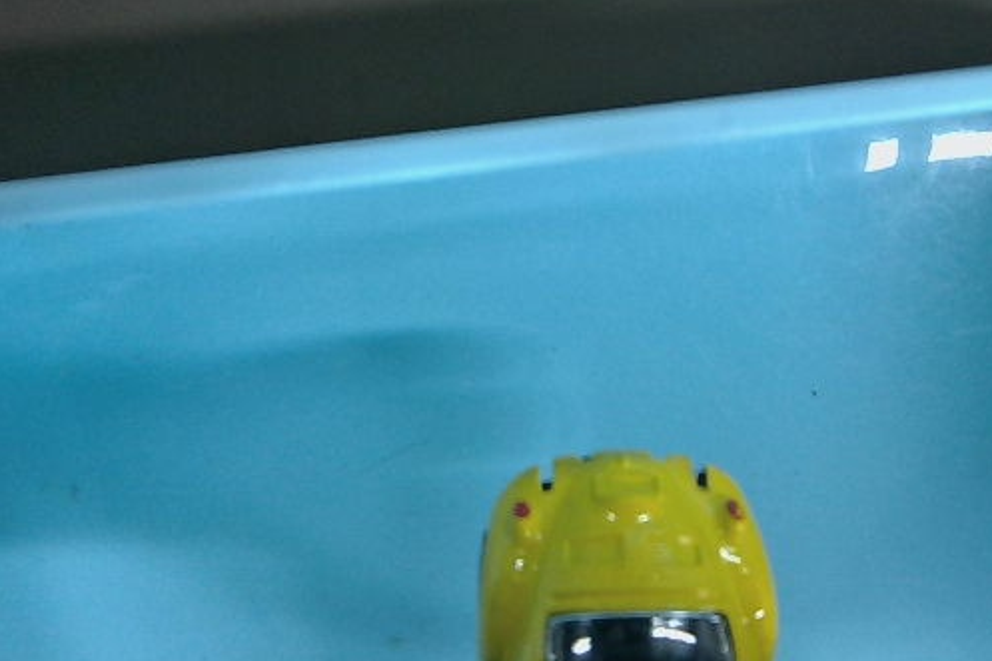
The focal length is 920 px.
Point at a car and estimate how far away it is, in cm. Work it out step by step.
Location: (629, 596)
Edges: (482, 583), (773, 583)
Apparent size = 773 − 482 = 291 px
True size ≈ 4.2 cm
Distance = focal length × true size ÷ apparent size = 920 × 4.2 ÷ 291 = 13.3 cm
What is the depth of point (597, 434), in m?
0.21
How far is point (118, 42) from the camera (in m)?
0.19
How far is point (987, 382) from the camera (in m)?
0.21
